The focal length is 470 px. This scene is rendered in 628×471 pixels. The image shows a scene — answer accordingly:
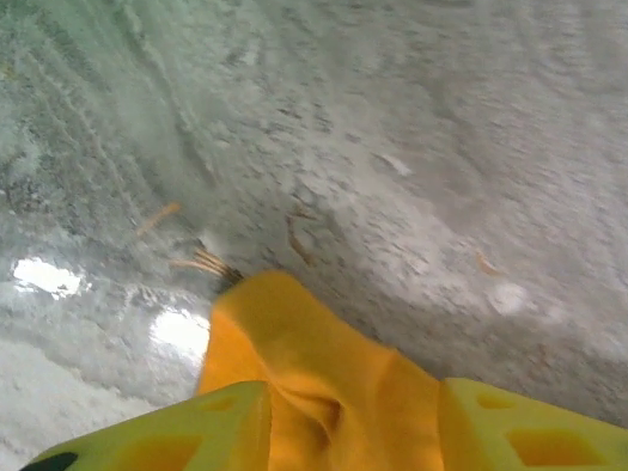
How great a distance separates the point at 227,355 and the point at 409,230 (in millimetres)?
55

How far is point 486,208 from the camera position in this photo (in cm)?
11.9

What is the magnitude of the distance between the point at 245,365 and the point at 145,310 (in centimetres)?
2.9

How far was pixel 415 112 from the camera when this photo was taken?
10.7 centimetres

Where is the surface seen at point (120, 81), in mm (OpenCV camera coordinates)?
(-40, -32, 99)

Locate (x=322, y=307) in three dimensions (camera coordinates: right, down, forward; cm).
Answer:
(0.2, 1.9, 12.2)

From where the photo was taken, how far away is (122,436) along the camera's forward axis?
0.071m

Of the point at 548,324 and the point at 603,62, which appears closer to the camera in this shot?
the point at 603,62

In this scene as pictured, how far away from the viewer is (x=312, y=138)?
0.352 feet

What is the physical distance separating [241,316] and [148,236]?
2.9 cm

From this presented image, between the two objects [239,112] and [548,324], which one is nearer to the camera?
[239,112]

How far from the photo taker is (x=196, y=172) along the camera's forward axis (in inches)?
4.24

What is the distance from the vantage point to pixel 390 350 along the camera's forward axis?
0.129 meters

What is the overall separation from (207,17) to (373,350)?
0.087 meters

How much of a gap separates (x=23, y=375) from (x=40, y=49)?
8.0cm

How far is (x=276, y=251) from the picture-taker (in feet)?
0.386

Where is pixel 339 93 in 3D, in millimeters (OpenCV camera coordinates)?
(6, -32, 104)

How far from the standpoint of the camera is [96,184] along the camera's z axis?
0.107 m

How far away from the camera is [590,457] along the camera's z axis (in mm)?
61
